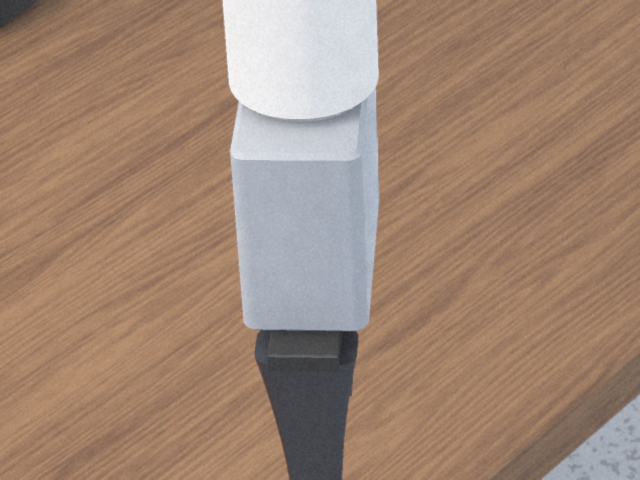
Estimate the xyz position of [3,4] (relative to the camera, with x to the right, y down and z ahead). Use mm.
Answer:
(-150, -112, 1102)

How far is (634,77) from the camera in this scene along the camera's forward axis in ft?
3.570

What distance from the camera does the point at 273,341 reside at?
64.9cm

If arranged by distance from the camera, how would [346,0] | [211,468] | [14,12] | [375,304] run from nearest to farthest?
[346,0] → [211,468] → [375,304] → [14,12]

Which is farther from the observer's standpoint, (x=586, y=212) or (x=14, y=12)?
(x=14, y=12)

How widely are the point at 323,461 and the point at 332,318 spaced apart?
0.056 metres

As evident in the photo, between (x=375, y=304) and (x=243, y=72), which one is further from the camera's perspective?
(x=375, y=304)

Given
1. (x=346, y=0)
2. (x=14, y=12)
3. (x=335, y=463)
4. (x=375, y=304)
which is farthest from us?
(x=14, y=12)

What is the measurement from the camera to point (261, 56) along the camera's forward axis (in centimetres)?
61.5

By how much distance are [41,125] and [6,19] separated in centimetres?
8.0

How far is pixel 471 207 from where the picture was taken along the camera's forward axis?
1.011 metres

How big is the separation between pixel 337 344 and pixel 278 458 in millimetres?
250

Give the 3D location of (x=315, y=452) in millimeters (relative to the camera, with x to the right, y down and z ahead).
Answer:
(-1, 62, 680)

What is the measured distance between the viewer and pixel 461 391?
3.019ft

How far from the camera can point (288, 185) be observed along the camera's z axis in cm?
62.1

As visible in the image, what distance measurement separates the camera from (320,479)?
689 millimetres

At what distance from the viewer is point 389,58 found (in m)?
1.098

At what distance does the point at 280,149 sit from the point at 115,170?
0.419 m

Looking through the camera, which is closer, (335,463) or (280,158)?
(280,158)

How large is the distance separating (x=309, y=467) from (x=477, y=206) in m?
0.344

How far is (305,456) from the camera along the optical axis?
0.681 m

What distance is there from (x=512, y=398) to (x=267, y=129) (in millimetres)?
319

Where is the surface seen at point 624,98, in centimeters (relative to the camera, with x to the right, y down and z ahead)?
(14.1, -6.6, 107.5)
